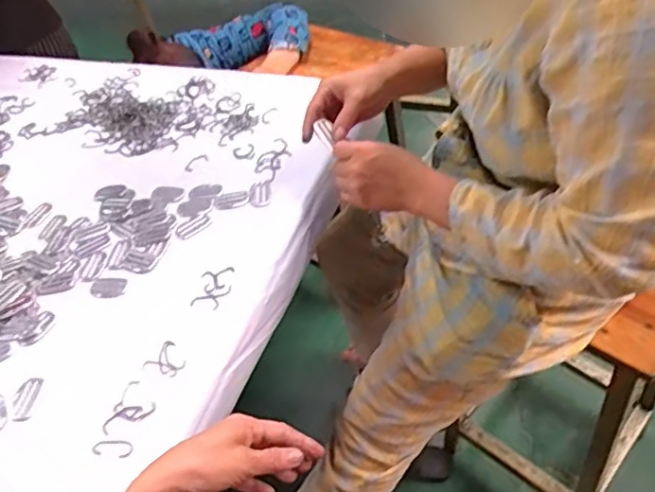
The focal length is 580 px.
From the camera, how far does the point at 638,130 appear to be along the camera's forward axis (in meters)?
0.42

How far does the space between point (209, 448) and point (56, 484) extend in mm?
177

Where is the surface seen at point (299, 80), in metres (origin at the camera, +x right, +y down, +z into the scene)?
(-0.044, -0.262, 0.920)

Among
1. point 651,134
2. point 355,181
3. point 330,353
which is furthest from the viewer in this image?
point 330,353

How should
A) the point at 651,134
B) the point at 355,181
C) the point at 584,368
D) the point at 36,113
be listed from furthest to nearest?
the point at 584,368
the point at 36,113
the point at 355,181
the point at 651,134

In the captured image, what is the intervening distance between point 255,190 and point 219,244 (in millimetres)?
105

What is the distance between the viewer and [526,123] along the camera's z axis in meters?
0.53

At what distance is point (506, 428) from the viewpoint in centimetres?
129.4

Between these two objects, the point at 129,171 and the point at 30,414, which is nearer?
the point at 30,414

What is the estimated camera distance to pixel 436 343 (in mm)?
711

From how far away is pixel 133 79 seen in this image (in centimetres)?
101.7

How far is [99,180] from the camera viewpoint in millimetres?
818

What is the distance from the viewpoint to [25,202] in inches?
31.67

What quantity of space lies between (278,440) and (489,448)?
0.78m

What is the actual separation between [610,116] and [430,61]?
328 mm

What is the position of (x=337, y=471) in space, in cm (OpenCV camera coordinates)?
(1.5, 34.3, 88.1)

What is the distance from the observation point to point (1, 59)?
41.58 inches

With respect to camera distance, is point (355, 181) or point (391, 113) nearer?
point (355, 181)

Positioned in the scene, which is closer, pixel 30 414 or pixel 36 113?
pixel 30 414

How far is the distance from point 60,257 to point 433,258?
0.47m

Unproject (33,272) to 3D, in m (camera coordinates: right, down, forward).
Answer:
(-0.357, 0.032, 0.704)

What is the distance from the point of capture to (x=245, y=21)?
135.6 centimetres

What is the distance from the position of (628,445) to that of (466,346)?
0.66m
